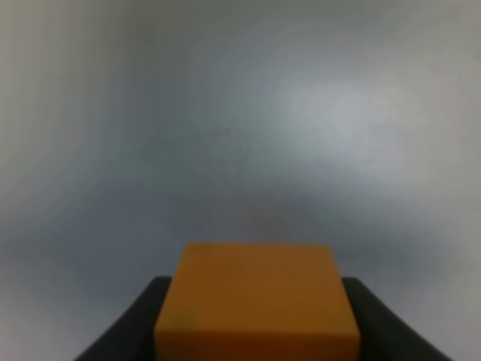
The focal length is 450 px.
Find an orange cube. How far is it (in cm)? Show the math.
Position in the image: (243, 301)
Edge pixels: (164, 301), (348, 301)
Apparent span = 348 - 164 = 184 px
Real span ≈ 4.1 cm
Depth = focal length · real span / apparent span = 450 · 4.1 / 184 = 10.0 cm
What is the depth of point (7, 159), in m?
0.15
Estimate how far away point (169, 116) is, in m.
0.15
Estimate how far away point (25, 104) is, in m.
0.15
